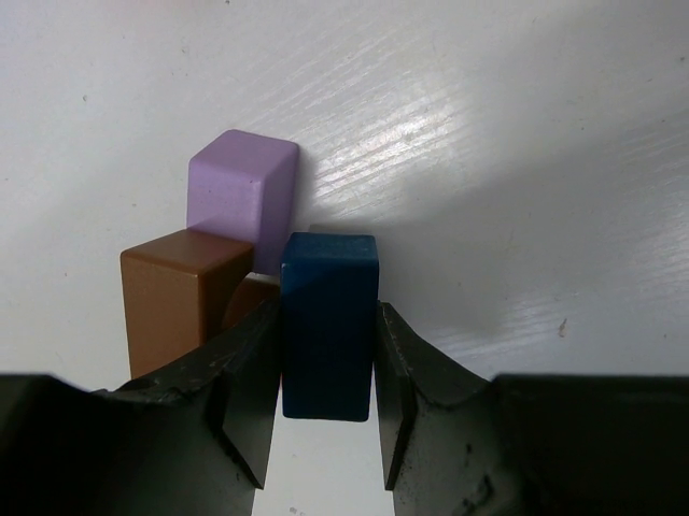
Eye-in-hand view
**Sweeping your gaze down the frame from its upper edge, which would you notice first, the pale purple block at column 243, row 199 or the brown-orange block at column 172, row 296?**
the pale purple block

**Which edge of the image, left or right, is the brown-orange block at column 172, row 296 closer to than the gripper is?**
left

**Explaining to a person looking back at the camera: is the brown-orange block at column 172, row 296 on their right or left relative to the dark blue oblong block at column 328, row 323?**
right

